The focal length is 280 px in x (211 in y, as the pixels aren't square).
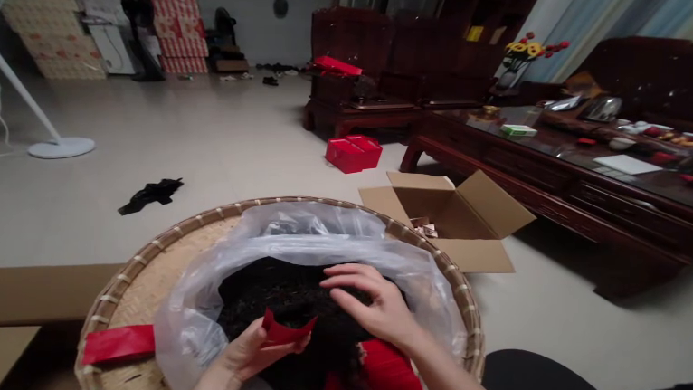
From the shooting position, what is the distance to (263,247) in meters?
0.439

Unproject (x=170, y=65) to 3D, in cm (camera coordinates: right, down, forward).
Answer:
(-276.3, -270.2, 430.2)

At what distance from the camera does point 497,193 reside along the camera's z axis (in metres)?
1.102

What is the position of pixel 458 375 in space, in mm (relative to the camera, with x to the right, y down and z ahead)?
(114, 244, 290)

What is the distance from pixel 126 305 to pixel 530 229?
1.615 metres

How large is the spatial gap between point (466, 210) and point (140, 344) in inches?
45.83

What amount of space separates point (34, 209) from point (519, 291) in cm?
253.6

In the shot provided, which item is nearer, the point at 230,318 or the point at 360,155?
the point at 230,318

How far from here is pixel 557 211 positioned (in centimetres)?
132.3

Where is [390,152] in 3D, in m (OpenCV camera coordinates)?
(0.325, -0.422, 2.207)

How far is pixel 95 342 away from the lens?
38.6 cm

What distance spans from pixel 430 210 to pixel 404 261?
0.972 metres

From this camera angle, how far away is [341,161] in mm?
1871

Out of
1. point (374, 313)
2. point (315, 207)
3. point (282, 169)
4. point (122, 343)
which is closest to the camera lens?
point (374, 313)

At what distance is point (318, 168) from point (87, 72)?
4.245m

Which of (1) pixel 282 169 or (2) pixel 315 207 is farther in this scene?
(1) pixel 282 169

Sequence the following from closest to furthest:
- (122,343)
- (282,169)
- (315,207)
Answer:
(122,343), (315,207), (282,169)

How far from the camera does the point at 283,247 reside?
0.451 meters

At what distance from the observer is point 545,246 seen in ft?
4.699

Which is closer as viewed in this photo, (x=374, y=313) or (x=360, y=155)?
(x=374, y=313)

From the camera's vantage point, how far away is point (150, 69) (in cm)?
395.0

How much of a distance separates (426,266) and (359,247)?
0.435ft

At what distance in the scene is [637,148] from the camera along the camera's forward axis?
147.0 centimetres
